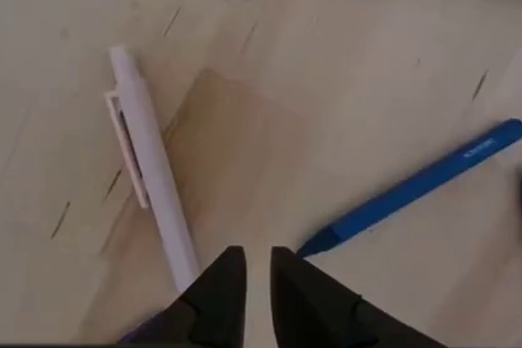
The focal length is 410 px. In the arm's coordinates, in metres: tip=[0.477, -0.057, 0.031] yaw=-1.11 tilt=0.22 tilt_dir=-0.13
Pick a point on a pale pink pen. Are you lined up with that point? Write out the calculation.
Pale pink pen: at (149, 168)
Going straight down, the gripper lands at: (242, 237)
Error right in the image: about -0.031 m
Error up in the image: about 0.025 m
Image right, in the arm's axes = (cos(yaw), sin(yaw)) = (cos(-1.11), sin(-1.11)) = (0.445, -0.896)
Image up, in the arm's axes = (-sin(yaw), cos(yaw)) = (0.896, 0.445)
Move = error right * image right + error up * image up = -0.031 * (0.445, -0.896) + 0.025 * (0.896, 0.445) = (0.009, 0.039) m
Goal = tip + move = (0.477, -0.057) + (0.009, 0.039) = (0.486, -0.018) m
Length of the move = sqrt(0.009^2 + 0.039^2) = 0.040 m
Lined up (within 0.02 m)? 0.040 >= 0.02, so no
